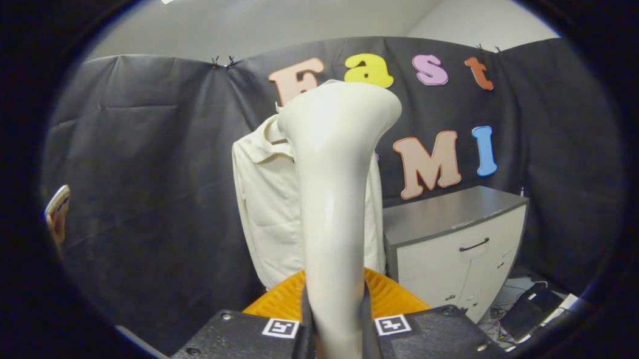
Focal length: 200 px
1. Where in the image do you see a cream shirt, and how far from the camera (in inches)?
(264, 210), 20.6 in
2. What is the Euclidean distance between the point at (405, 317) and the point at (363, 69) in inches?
38.6 in
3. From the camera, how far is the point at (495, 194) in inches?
21.8 in
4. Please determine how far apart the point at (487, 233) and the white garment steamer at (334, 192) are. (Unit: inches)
23.3 in
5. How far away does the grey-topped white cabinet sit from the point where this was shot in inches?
16.4 in
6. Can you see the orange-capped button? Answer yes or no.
No
